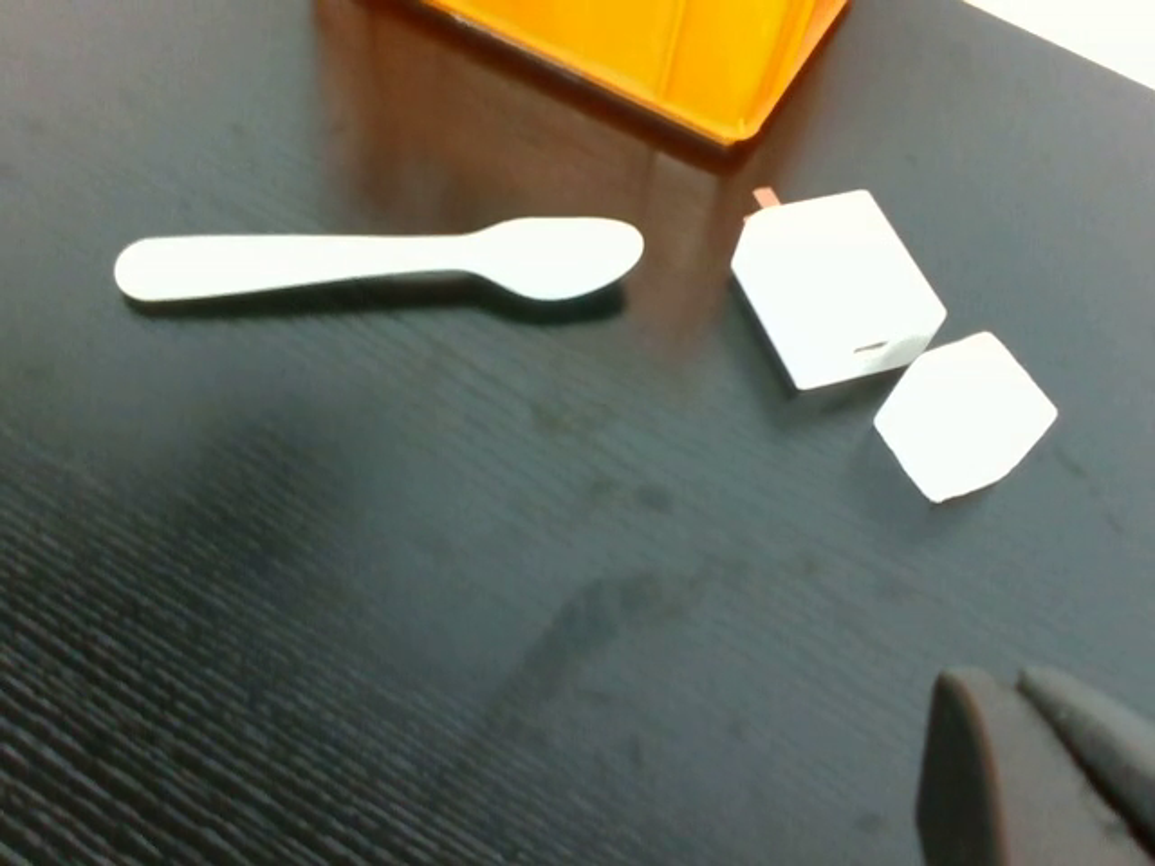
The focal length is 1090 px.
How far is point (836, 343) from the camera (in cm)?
33.3
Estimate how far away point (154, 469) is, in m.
0.300
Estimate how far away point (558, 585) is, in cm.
29.8
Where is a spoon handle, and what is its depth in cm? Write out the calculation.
Location: (203, 266)
Endpoints: (116, 270), (464, 262)
Size in pixels = √((464 - 116)² + (270 - 262)²) = 348 px
Actual size ≈ 10.4 cm
Depth = focal length × actual size / size in pixels = 1090 × 10.4 / 348 = 32.6 cm
